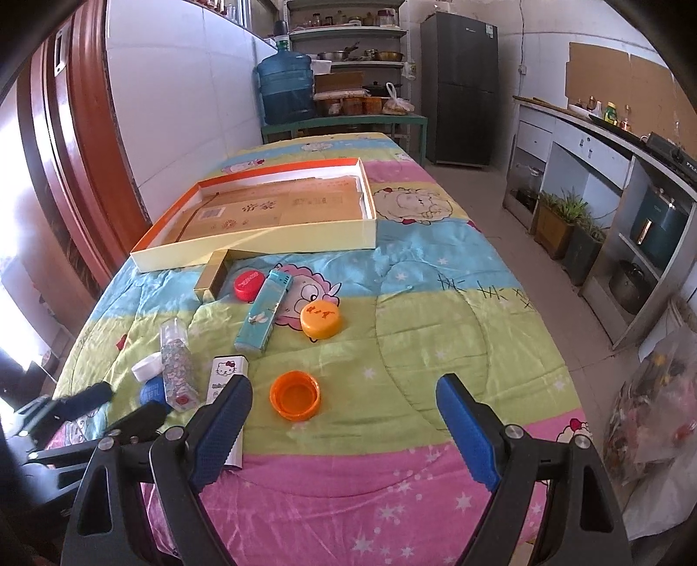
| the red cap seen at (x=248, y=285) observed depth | 22 cm |
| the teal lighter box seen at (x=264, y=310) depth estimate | 20 cm |
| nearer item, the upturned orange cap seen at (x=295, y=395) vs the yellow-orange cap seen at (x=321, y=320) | The upturned orange cap |
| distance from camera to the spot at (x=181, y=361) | 16 cm |
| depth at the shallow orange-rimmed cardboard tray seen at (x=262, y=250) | 26 cm |
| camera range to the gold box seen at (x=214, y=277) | 23 cm |
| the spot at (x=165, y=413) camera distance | 14 cm |
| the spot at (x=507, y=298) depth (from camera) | 21 cm |
